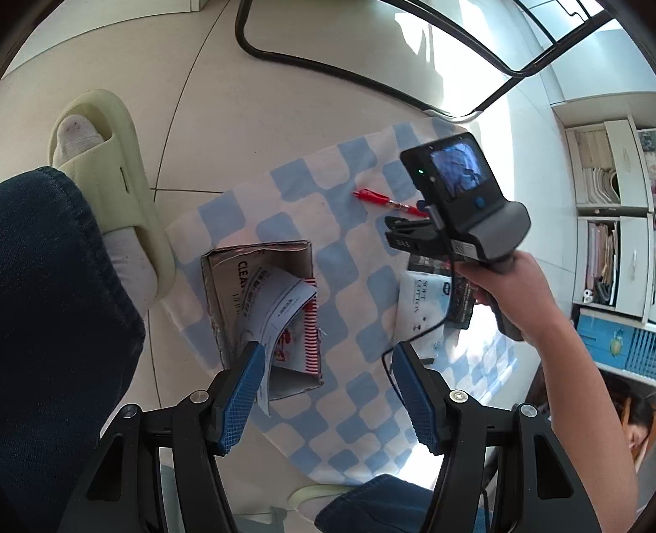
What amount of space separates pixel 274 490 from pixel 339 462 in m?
0.118

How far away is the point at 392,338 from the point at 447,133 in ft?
1.010

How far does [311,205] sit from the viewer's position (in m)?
0.269

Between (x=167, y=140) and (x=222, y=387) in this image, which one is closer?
(x=222, y=387)

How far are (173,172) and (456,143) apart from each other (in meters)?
0.261

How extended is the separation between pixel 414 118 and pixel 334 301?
0.268m

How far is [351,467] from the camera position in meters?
0.324

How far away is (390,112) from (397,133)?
0.032 meters

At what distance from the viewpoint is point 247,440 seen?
0.268 meters

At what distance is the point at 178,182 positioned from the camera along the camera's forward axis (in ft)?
0.724

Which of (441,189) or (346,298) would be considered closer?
(441,189)

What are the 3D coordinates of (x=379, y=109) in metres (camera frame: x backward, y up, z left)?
(-0.283, 0.202, -0.065)

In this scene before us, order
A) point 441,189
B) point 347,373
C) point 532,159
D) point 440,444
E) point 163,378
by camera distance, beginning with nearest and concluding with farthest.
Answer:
point 440,444 < point 441,189 < point 163,378 < point 347,373 < point 532,159

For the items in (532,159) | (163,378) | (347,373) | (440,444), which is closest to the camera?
(440,444)

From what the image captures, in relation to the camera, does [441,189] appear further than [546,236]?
No

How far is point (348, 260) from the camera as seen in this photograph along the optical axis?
0.288m

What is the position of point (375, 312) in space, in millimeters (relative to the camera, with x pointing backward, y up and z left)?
(-307, -55, -58)

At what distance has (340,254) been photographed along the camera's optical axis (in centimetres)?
28.5

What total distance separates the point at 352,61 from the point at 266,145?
6.97 inches

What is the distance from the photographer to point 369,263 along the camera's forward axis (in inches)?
11.70

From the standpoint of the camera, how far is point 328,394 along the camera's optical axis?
29.7cm

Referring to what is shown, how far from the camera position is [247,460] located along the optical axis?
27.0 cm

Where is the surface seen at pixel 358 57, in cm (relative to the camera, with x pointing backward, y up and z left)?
(-26.6, 28.6, -4.1)
